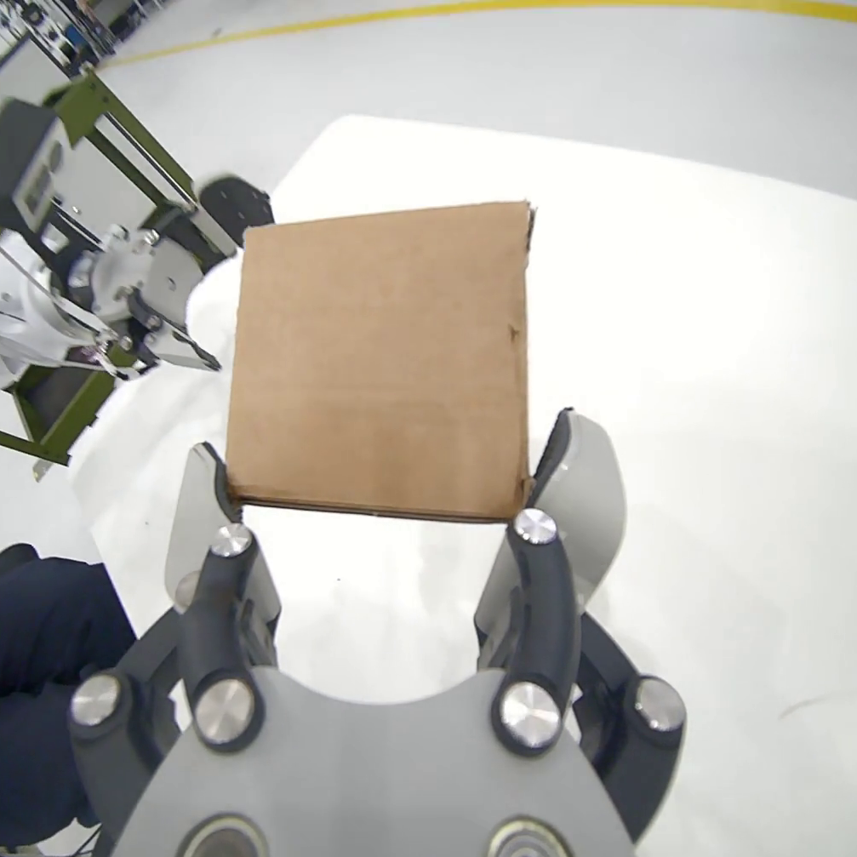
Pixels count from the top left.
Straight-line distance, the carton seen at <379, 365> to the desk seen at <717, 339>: 25.8 centimetres.
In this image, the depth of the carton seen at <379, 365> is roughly 10.3 centimetres.
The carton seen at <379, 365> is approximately 7.8 centimetres in width.
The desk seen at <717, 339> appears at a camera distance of 24.7 centimetres.
